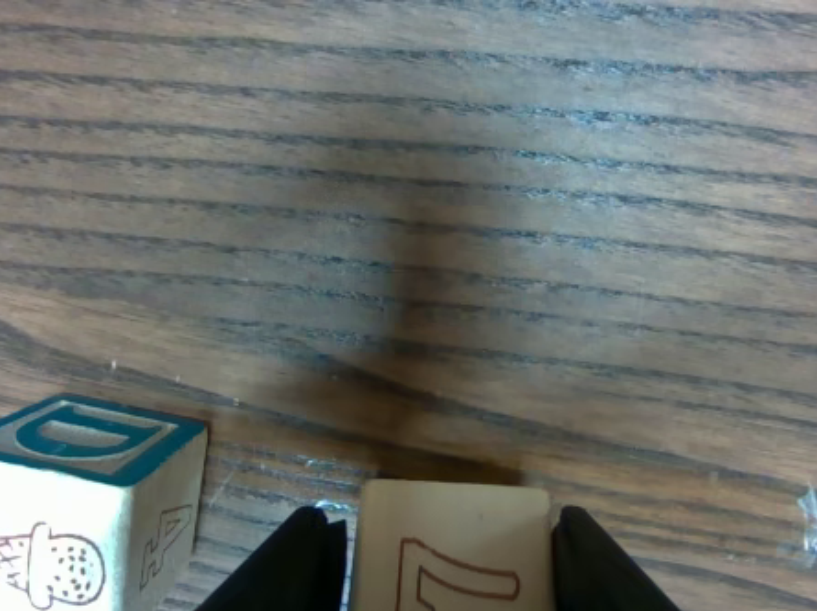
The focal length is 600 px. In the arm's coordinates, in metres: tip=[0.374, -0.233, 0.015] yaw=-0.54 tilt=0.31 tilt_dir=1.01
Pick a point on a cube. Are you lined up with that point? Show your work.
Cube: at (454, 571)
Going straight down, the gripper lands at: (420, 542)
Offset right in the image ≈ 0.004 m
Offset up in the image ≈ 0.003 m
Image right, in the arm's axes = (cos(yaw), sin(yaw)) = (cos(-0.54), sin(-0.54)) = (0.858, -0.514)
Image up, in the arm's axes = (-sin(yaw), cos(yaw)) = (0.514, 0.858)
Move = offset right · image right + offset up · image up = 0.004 · (0.858, -0.514) + 0.003 · (0.514, 0.858) = (0.005, 0.001) m
New position = tip + move = (0.374, -0.233) + (0.005, 0.001) = (0.379, -0.232) m
Length of the move = √(0.005² + 0.001²) = 0.005 m
Lined up (within 0.02 m)? 0.005 < 0.02, so yes
